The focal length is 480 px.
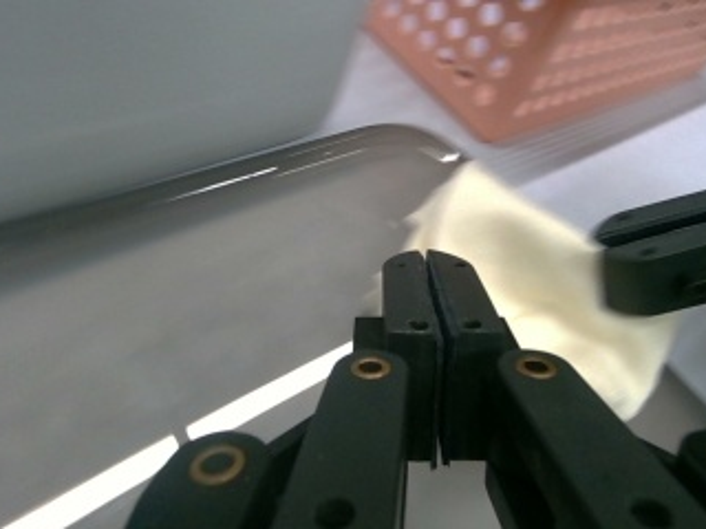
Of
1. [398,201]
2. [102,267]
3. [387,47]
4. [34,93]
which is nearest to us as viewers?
[34,93]

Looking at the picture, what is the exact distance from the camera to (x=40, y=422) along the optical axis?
0.120 m

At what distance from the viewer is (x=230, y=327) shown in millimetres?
147

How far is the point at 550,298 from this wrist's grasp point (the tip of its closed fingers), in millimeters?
44

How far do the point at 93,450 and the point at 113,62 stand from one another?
97mm

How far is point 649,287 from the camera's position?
0.122 metres

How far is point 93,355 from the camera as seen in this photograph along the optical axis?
0.132m

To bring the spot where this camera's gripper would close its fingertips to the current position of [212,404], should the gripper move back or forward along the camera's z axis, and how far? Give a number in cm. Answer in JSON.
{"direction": "forward", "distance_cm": 2.0}

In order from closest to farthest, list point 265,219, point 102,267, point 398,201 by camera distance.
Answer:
point 102,267 → point 265,219 → point 398,201

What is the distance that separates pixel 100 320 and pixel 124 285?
13 mm

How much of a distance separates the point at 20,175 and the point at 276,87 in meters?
0.081

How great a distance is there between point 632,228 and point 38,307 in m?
0.168

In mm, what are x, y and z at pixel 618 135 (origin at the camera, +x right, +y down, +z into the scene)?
(158, -77, 276)

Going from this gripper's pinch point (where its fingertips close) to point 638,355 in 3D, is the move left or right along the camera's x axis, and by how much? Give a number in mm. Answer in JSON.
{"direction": "right", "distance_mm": 65}

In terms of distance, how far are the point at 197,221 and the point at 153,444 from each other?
2.93 inches

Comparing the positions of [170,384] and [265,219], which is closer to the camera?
[170,384]

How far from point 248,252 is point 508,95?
13.7cm

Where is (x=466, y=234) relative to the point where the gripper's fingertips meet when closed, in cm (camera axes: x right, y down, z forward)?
(1.8, -1.5, 2.5)

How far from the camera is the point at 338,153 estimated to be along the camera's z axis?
20.3 cm

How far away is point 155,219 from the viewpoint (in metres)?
0.163

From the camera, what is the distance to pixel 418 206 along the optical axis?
0.196 m

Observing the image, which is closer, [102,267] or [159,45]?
[159,45]

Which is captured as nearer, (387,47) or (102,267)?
(102,267)

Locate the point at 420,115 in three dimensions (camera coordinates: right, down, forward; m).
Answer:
(0.034, -0.074, 0.237)

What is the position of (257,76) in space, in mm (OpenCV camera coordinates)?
(-31, -61, 156)

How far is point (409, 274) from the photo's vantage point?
0.082 metres

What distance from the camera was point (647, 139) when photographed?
0.281 meters
